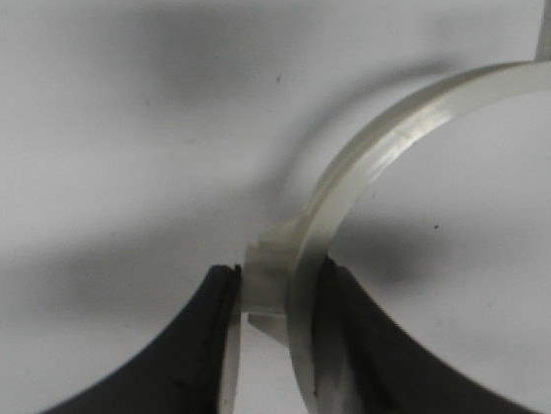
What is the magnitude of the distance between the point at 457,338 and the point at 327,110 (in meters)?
0.103

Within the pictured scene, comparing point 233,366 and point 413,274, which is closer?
point 233,366

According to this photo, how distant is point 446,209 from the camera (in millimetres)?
177

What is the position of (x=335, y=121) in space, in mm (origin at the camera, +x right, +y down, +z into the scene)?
(20, -28, 160)

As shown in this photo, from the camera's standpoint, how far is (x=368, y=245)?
0.173m

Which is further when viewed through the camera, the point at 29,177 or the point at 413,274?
the point at 413,274

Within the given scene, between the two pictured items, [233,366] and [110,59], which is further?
[110,59]

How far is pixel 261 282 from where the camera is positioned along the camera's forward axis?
12.4 centimetres

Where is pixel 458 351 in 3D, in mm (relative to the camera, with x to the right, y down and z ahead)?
(71, 56, 193)

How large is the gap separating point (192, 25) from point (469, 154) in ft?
0.344

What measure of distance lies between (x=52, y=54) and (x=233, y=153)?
5.9cm

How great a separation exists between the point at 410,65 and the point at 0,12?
0.405 feet

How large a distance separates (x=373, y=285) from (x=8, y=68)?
0.446ft

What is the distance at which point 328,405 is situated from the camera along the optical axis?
103mm

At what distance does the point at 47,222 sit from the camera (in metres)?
0.148

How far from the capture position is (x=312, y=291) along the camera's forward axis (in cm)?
12.4

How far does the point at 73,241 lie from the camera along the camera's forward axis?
15.1 cm

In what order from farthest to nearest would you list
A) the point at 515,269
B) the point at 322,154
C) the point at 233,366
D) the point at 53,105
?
1. the point at 515,269
2. the point at 322,154
3. the point at 53,105
4. the point at 233,366

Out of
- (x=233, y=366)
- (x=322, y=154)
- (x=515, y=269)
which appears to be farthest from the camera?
(x=515, y=269)

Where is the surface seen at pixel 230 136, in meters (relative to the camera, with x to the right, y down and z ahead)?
(-0.014, -0.023, 0.154)

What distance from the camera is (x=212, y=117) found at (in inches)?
5.95

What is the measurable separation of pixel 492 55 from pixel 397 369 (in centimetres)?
13.1

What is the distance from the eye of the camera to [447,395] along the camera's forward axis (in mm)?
69
